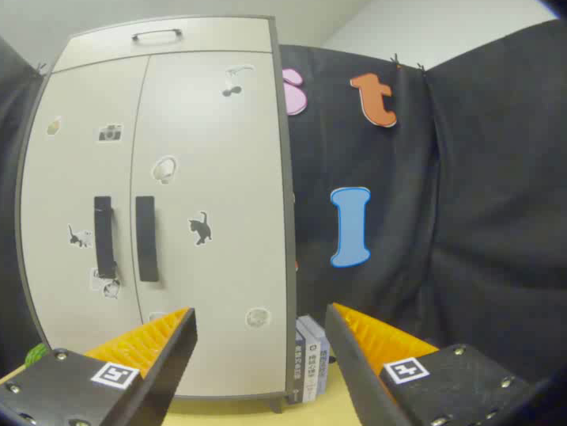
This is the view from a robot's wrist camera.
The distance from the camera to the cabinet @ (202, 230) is 38.4 cm.
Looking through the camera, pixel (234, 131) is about 39.8 cm away.
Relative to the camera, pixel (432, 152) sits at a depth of 85.9 cm.
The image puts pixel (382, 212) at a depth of 85.6 cm.
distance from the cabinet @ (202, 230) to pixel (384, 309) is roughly 87.5 cm
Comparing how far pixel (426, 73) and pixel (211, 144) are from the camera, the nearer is pixel (211, 144).
